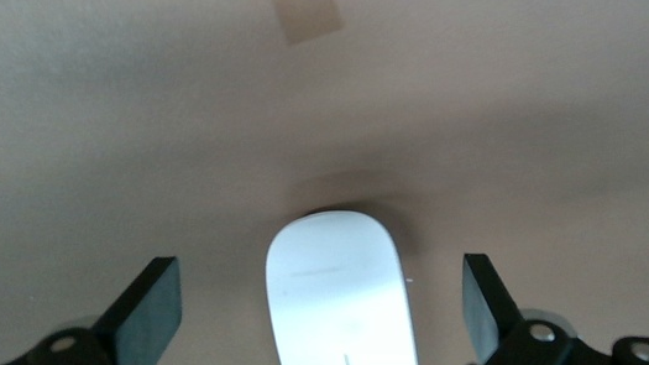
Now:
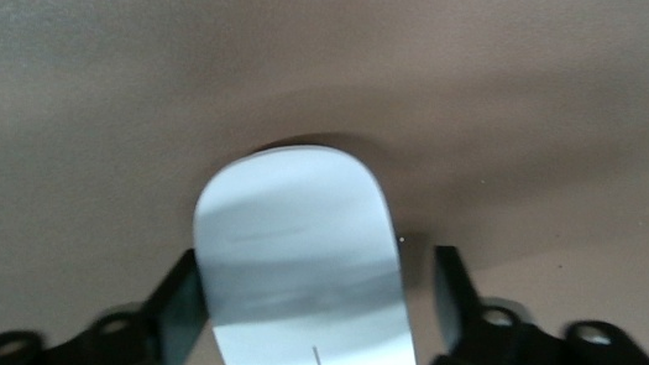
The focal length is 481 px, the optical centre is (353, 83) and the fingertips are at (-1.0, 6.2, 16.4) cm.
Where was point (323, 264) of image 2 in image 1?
[351, 289]
